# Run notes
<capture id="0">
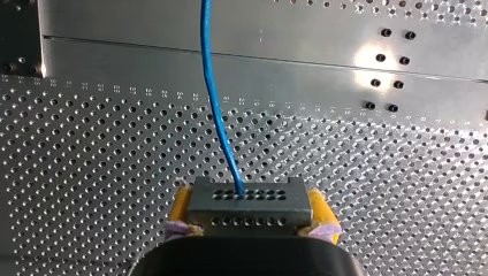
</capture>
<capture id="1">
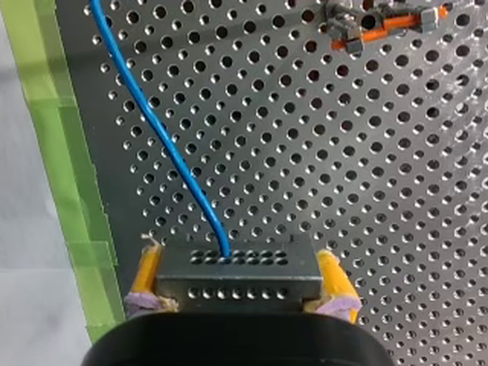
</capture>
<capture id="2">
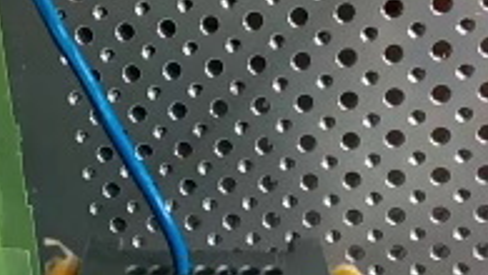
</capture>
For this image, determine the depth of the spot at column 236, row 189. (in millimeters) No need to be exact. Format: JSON {"result_mm": 371}
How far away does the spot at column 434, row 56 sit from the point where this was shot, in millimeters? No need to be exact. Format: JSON {"result_mm": 339}
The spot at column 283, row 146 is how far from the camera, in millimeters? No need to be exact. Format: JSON {"result_mm": 361}
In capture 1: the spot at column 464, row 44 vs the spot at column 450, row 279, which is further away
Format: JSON {"result": "spot at column 450, row 279"}
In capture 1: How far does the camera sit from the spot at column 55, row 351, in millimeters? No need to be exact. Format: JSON {"result_mm": 457}
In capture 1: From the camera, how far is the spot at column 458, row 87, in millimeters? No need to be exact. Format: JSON {"result_mm": 328}
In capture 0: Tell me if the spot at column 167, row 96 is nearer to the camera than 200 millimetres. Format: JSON {"result": false}
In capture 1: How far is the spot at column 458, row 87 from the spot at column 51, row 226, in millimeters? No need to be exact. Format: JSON {"result_mm": 344}
